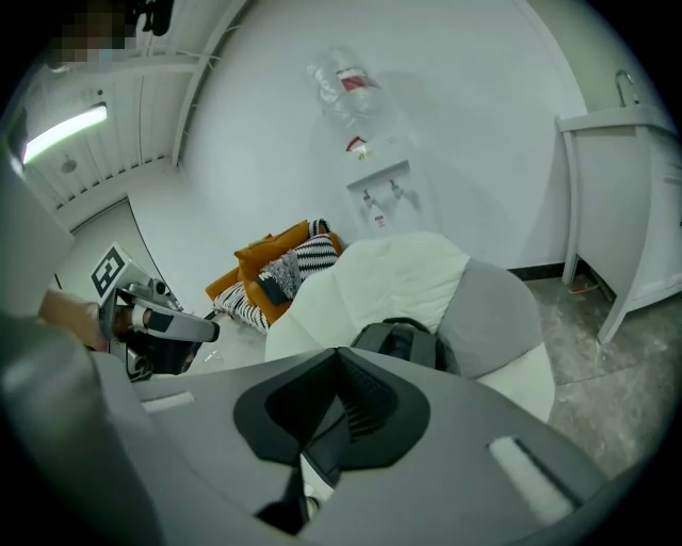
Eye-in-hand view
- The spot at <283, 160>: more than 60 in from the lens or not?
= Nope.
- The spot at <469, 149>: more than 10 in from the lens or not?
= Yep.
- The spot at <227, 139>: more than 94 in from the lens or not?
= Nope.
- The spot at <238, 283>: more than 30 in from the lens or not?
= Yep.
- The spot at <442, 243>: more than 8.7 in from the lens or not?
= Yep.
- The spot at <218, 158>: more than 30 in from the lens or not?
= Yep.
